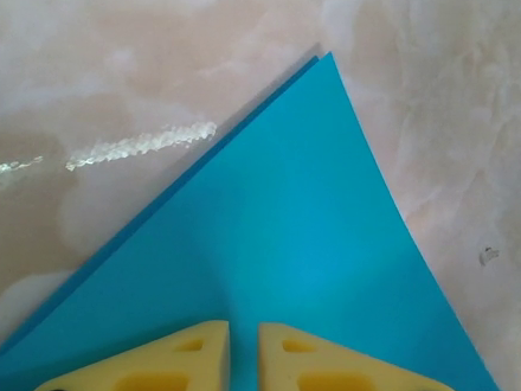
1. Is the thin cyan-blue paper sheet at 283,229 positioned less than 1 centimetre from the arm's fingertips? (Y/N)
N
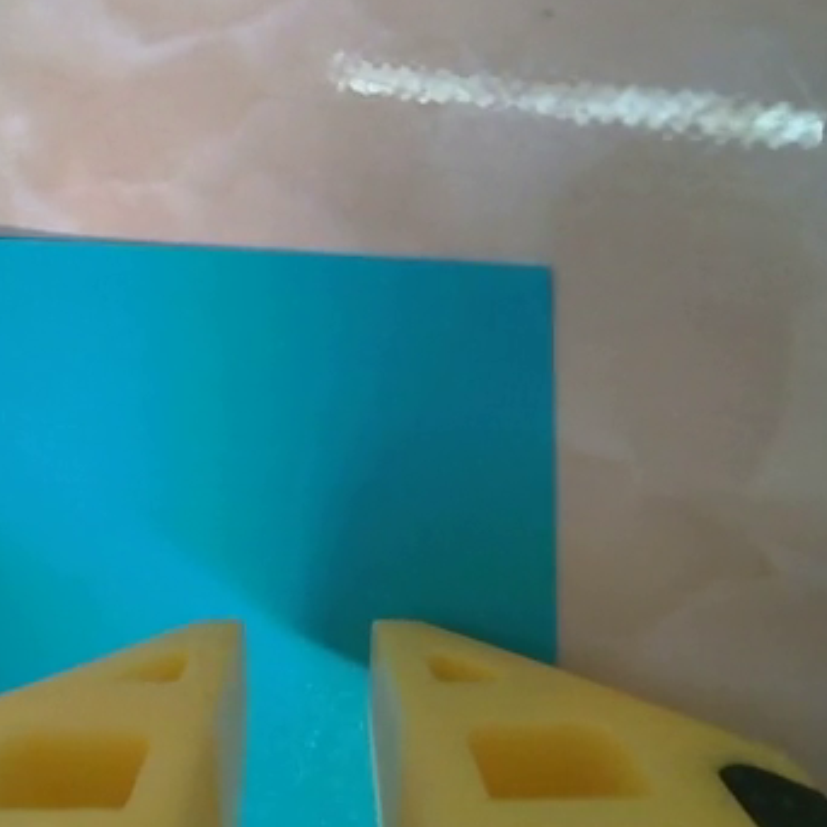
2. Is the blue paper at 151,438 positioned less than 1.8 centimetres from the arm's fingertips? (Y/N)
N
